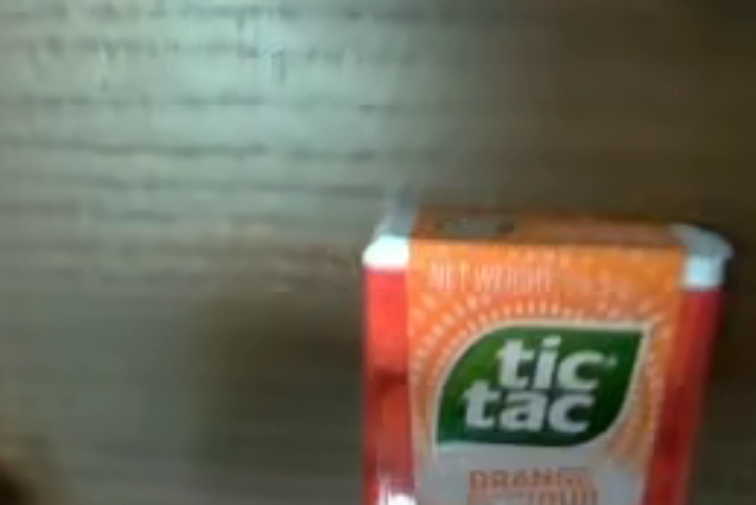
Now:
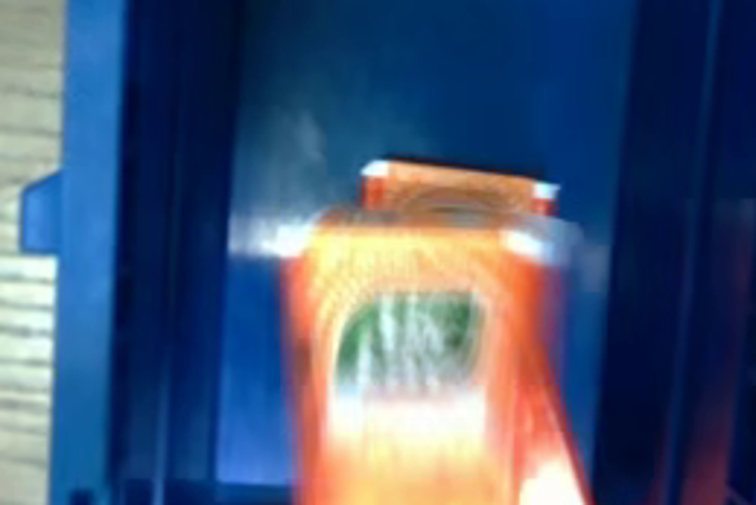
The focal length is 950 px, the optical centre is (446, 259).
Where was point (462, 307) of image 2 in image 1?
moved
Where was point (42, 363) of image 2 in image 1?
out of view
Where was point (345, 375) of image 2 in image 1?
moved
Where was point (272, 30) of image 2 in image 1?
out of view
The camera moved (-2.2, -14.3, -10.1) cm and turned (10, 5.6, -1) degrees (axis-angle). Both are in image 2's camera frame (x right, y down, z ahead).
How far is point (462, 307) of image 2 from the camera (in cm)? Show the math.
Match in image 1: it moved, so can't triangulate
Depth ≈ 15.0 cm
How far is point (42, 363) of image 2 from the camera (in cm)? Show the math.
Match in image 1: out of view, so can't triangulate
Depth ≈ 19.3 cm
